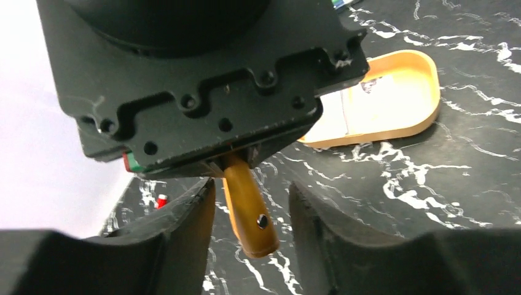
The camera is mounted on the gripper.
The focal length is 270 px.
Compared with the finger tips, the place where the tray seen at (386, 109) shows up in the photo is higher.
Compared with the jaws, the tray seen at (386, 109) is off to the right.
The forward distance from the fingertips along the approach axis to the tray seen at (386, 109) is 7.3 inches.
